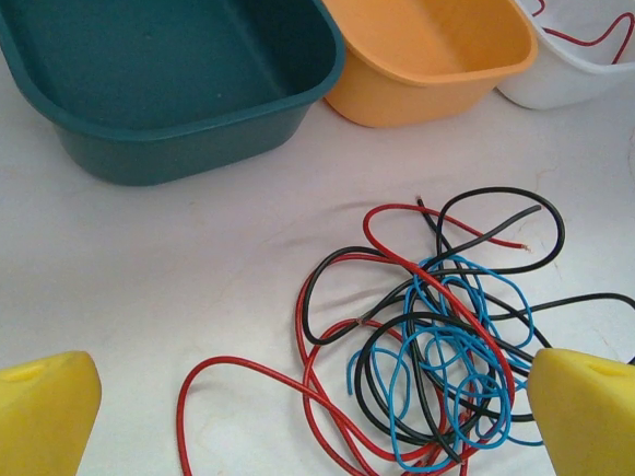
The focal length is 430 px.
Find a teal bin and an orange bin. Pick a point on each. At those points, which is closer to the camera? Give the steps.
Teal bin: pixel (172, 65), depth ≈ 27.7 cm
Orange bin: pixel (434, 32), depth ≈ 37.2 cm
Compare the depths: 27.7 < 37.2
Answer: teal bin
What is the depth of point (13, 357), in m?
0.185
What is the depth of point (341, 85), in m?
0.274
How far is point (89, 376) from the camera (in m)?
0.092
